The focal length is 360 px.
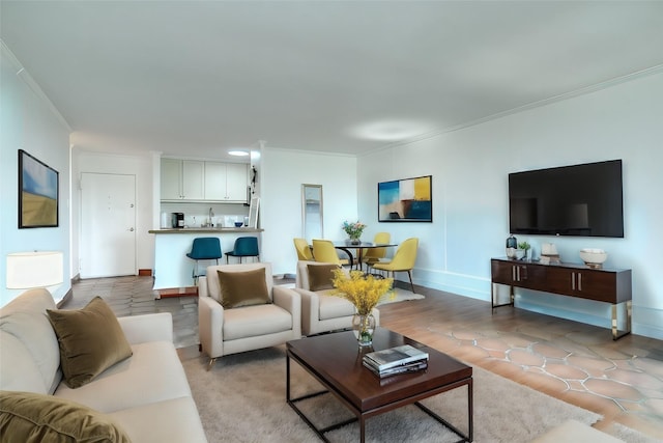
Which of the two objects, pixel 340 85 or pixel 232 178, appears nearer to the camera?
pixel 340 85

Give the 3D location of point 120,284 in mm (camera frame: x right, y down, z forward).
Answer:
(-3959, 1187, 6738)

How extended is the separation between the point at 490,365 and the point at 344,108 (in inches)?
130

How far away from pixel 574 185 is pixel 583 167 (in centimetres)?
21

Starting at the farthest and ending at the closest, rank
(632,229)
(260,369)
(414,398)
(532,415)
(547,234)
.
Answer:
(547,234) → (632,229) → (260,369) → (532,415) → (414,398)

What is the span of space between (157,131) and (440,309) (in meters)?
4.96

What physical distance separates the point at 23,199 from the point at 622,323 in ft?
19.7

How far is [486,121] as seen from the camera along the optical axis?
5.17 metres

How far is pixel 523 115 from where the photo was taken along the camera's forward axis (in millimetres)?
4688

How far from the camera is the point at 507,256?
187 inches

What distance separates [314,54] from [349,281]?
202 centimetres

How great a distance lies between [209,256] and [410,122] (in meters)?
3.71

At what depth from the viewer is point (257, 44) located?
115 inches

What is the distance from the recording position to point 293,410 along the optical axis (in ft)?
7.47

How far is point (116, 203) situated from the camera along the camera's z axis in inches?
299

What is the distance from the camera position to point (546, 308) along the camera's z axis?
14.7 feet

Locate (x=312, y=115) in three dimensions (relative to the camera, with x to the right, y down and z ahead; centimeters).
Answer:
(-26, -144, 490)

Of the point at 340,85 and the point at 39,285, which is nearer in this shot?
the point at 39,285

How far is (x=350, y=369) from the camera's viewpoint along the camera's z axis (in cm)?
199

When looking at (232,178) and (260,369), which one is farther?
(232,178)

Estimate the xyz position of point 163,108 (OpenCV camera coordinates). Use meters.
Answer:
(-2.11, -1.42, 4.50)

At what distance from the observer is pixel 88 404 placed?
62.8 inches

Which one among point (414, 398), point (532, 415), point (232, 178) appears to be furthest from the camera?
point (232, 178)
